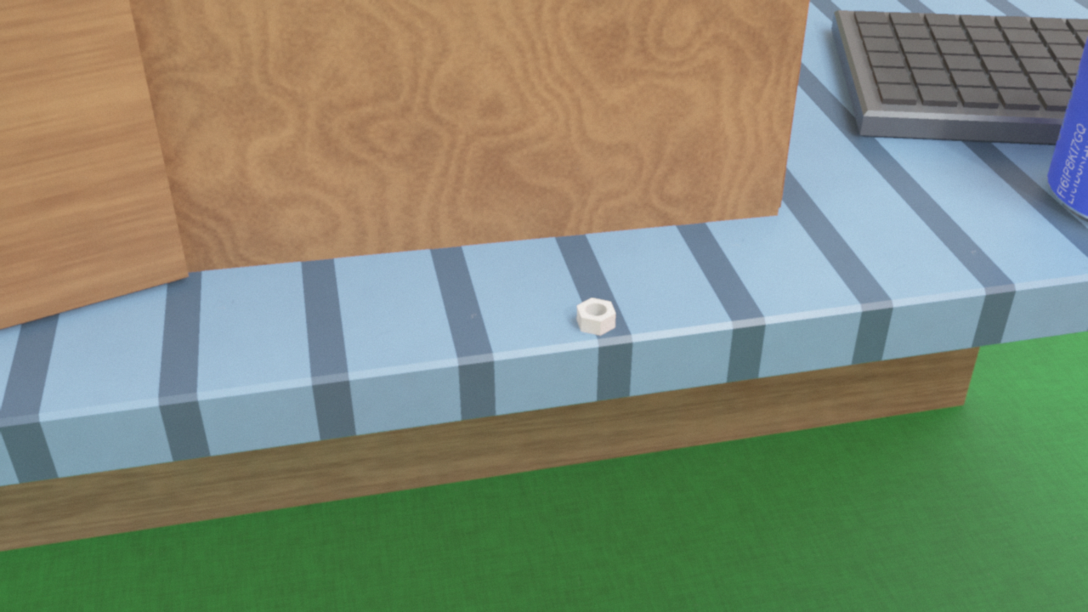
Tell me which of the spot at (739, 237) and the spot at (845, 5) sits nearer to the lens. Reply in plain English.
Going with the spot at (739, 237).

Let me know the depth of the spot at (5, 225). Reply in plain English.
Approximately 40.7cm.

If you measured straight from the spot at (745, 147) to the nut located at (596, 316) with a ruler, what would you get? Reply in plain English.
Somewhere around 10.5cm.

what's the real distance the spot at (759, 175) to the spot at (5, 225)
Reply in plain English.
29.0cm or so.

If I drew a straight line from the spot at (561, 240) to the spot at (845, 5), how long would it be? Reply in plain English.
That's roughly 31.3cm.

I'm trying to tell which is farther from the camera, the spot at (561, 240) or the spot at (571, 473). Reply in plain English.
The farther one is the spot at (571, 473).

What is the depth value of the nut located at (596, 316)? Reply in plain English.
Estimated at 42.6cm.

